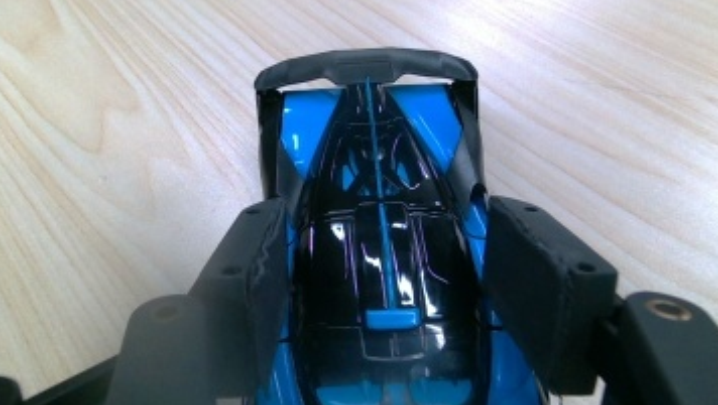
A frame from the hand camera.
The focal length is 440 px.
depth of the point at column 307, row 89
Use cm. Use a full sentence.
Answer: Measured from the camera, the point at column 307, row 89 is 12.9 cm away.
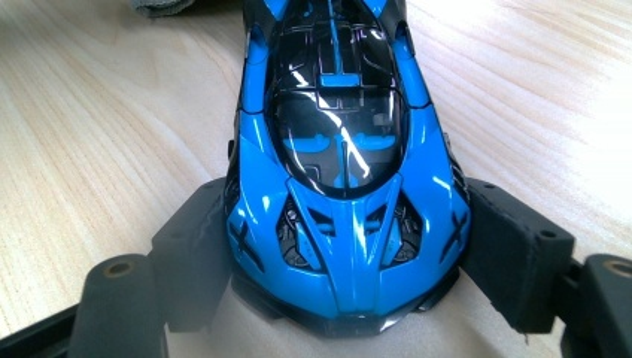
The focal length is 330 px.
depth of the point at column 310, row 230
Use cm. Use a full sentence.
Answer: Measured from the camera, the point at column 310, row 230 is 7.3 cm away.
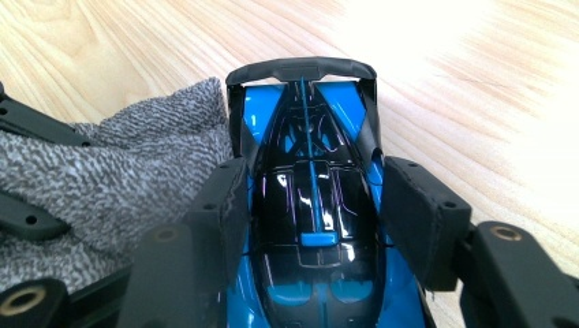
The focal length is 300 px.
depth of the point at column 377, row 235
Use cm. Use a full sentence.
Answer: Measured from the camera, the point at column 377, row 235 is 8.8 cm away.
